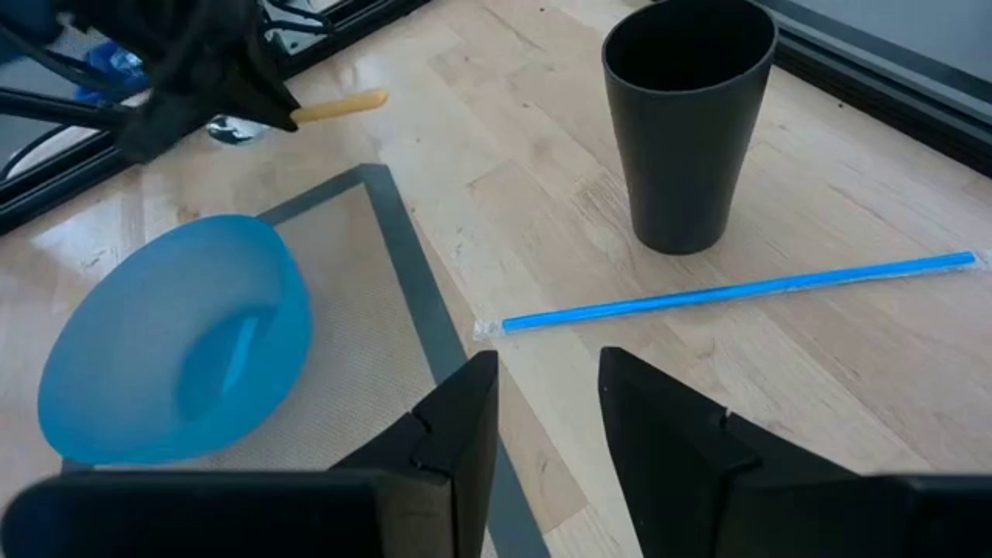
Could you work out how far sideways the hand must move to line up with the blue bowl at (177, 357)? Roughly is fine.
left by 25 cm
Measure the sideways offset of the black plastic cup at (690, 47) from the jaws. Roughly is fine.
right by 9 cm
What distance separates the blue bowl from the camera? Roughly is fine.
roughly 37 cm
The black plastic cup: still ahead of the fingertips after they advance 40 cm in the direction they face?
nope
What vertical offset, in the gripper frame, lies between the black plastic cup and the gripper's approach axis? Roughly is fine.
up by 8 cm
